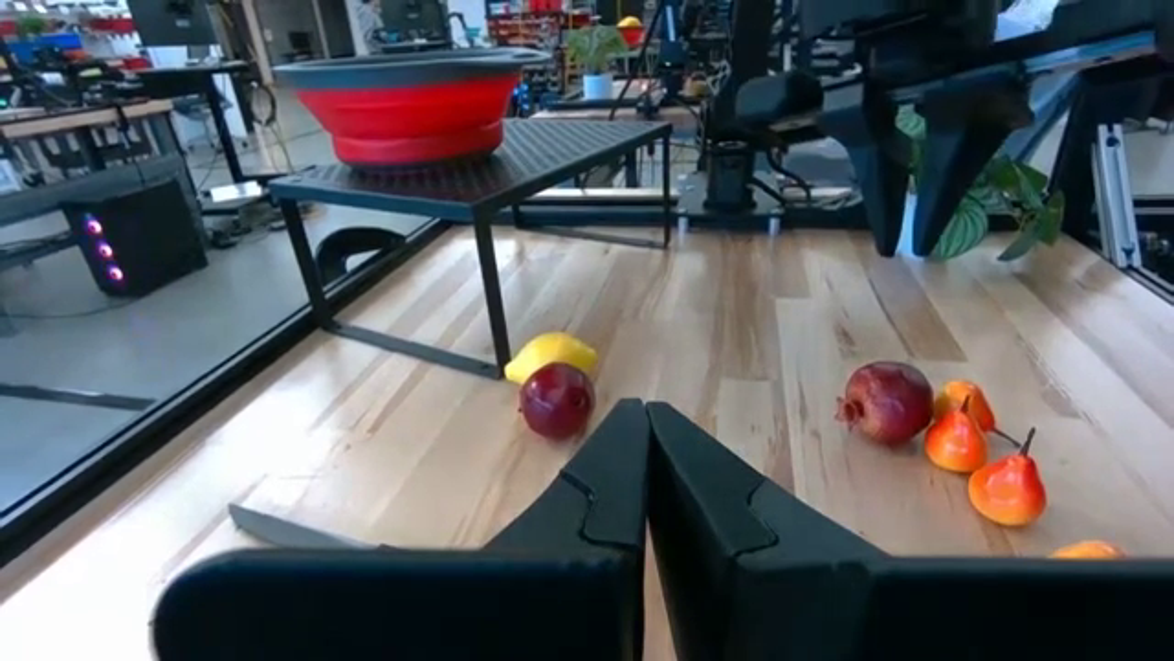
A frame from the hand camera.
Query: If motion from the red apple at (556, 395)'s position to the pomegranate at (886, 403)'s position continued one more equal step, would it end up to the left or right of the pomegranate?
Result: right
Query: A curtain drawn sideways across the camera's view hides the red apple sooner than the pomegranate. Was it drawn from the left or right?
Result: left
